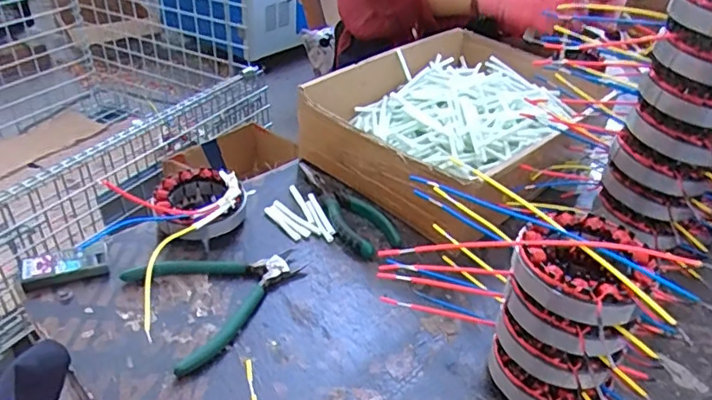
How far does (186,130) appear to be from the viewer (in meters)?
1.242

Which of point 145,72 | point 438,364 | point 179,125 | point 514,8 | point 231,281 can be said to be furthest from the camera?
point 145,72

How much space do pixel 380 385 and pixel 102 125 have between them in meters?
1.433

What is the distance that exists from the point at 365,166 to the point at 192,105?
0.753 meters

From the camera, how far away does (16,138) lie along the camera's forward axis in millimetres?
1531

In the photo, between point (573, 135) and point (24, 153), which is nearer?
point (573, 135)

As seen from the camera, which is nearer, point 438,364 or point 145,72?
point 438,364

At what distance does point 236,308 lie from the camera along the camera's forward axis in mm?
463

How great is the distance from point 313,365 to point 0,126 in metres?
1.484

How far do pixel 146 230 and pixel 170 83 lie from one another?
1.317 metres

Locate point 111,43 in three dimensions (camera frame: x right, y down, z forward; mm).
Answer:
(-753, -481, 1710)

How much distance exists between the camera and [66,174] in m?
0.985

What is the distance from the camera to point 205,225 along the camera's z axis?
50.6 cm

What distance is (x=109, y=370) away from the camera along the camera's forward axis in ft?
1.336

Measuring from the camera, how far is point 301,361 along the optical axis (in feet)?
1.409

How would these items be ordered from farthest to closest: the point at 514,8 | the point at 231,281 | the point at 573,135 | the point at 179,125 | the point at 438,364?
the point at 179,125, the point at 514,8, the point at 573,135, the point at 231,281, the point at 438,364

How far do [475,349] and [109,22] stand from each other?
162.7 centimetres

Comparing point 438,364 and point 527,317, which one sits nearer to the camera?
point 527,317

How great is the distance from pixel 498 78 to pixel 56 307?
54.9 cm

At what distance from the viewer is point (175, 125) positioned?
3.952 feet

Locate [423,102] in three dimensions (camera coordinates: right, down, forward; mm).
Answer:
(82, -119, 678)

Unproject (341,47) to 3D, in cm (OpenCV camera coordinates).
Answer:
(-2.9, -31.4, 114.2)

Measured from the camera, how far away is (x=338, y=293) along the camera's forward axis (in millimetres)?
490
